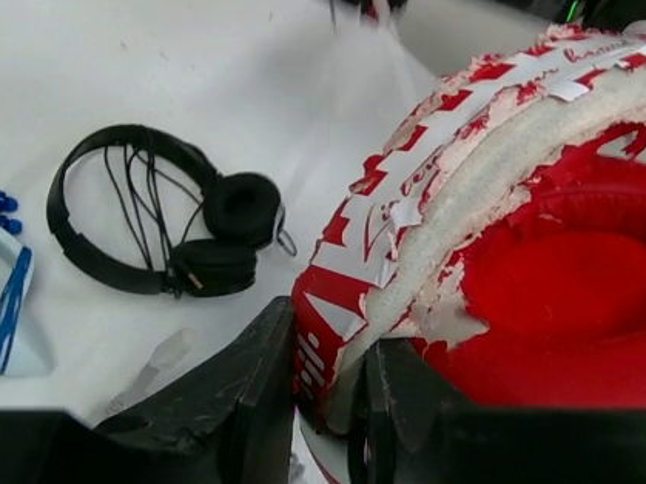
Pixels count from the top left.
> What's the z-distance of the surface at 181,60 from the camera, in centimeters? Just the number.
60.7
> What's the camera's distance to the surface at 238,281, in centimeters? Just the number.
47.7
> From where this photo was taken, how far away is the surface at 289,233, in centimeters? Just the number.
58.5
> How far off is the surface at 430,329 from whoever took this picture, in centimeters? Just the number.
11.7
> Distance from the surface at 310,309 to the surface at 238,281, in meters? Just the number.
0.364
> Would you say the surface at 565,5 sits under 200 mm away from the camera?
No
